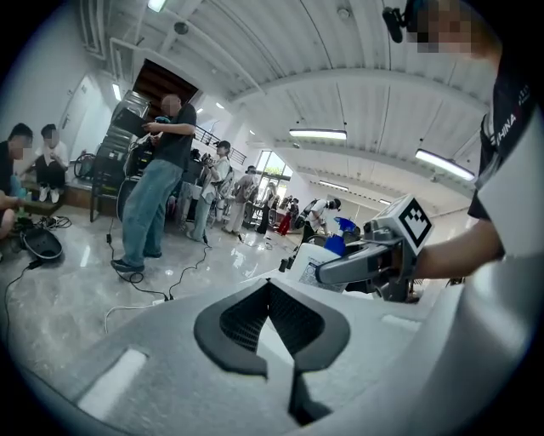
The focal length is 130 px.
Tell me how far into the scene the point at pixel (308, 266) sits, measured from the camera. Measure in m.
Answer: ~0.16 m
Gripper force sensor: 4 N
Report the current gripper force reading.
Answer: The gripper force sensor reads 4 N.
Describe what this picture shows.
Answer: A fisheye view past a gripper's dark jaws shows a bright indoor hall with a shiny floor, where several people stand or sit around and a person's arm is close by on the right.
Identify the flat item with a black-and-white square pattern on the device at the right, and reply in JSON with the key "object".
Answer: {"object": "fiducial marker"}
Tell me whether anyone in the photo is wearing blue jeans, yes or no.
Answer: Yes, someone is.
